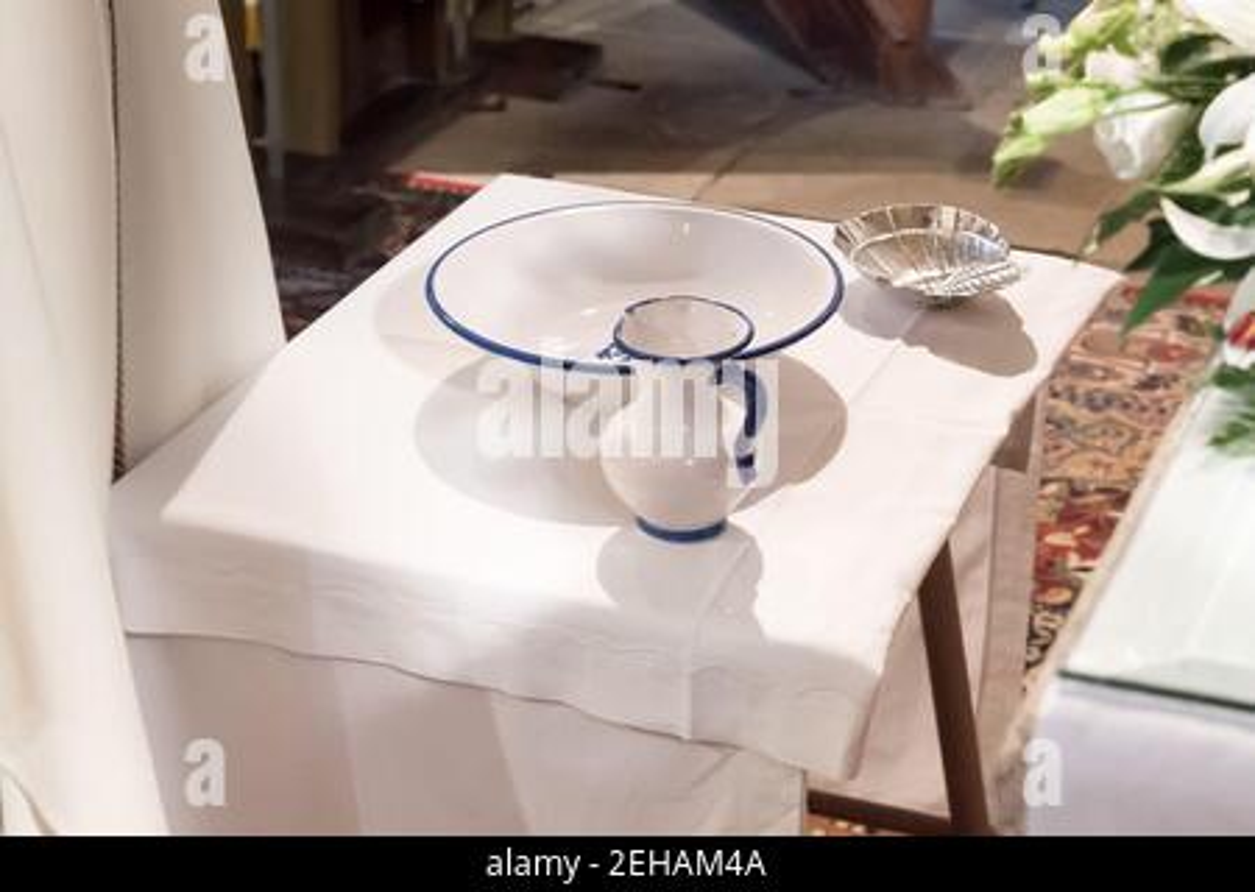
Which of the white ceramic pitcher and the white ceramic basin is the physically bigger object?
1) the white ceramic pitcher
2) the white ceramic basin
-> 2) the white ceramic basin
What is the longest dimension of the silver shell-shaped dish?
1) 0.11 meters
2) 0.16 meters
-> 2) 0.16 meters
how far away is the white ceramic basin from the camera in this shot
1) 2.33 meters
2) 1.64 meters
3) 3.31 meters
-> 1) 2.33 meters
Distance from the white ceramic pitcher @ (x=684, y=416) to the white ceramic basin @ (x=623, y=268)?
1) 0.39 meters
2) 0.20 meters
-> 1) 0.39 meters
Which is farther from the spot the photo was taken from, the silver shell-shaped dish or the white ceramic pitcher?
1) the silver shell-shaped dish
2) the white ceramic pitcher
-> 1) the silver shell-shaped dish
